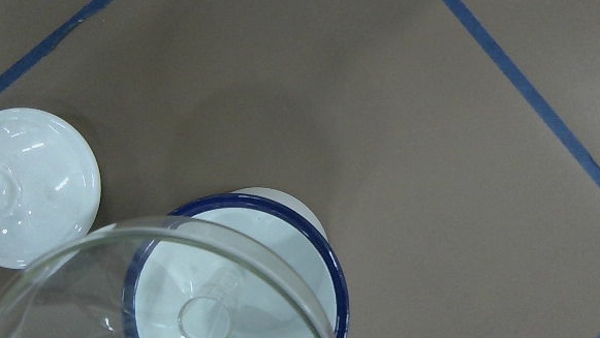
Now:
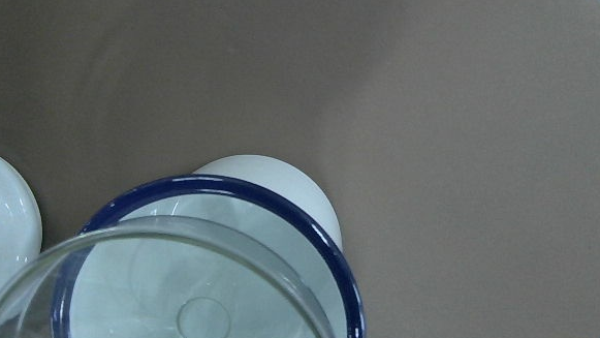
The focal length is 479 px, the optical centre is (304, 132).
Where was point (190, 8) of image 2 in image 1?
[263, 69]
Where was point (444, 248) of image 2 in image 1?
[405, 301]
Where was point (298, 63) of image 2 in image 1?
[332, 131]
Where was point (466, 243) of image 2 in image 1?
[422, 301]
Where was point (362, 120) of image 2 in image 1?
[369, 187]
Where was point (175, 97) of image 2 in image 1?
[232, 131]
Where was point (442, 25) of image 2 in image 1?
[445, 133]
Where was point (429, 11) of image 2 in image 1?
[437, 120]
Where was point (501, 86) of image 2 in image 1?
[477, 189]
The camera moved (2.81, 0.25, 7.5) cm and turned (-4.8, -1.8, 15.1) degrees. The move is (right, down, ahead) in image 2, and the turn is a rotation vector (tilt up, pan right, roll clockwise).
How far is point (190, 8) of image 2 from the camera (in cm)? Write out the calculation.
Same point in image 1: (263, 69)
Lens distortion: small
With the camera's turn undone = (263, 69) rotated by (4.8, 1.8, -15.1) degrees = (257, 39)
Parallax in x = 257 − 190 = 67 px
Pixels from centre = 257 − 304 = -47 px
Depth = (focal length × move right − pixels from centre × move ahead) ÷ parallax = (479 × 2.81 − (-47) × 7.5) ÷ 67 = (1345.99 − (-352.5)) ÷ 67 = 1698.49 ÷ 67 = 25.4 cm
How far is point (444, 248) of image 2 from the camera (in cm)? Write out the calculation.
Same point in image 1: (405, 301)
Lens distortion: small
With the camera's turn undone = (405, 301) rotated by (4.8, 1.8, -15.1) degrees = (453, 225)
Parallax in y = 225 − 248 = -23 px
Pixels from centre = 225 − 132 = 93 px
Depth = (focal length × move down − pixels from centre × move ahead) ÷ parallax = (479 × 0.25 − 93 × 7.5) ÷ (-23) = (119.75 − 697.5) ÷ (-23) = -577.75 ÷ (-23) = 25.1 cm
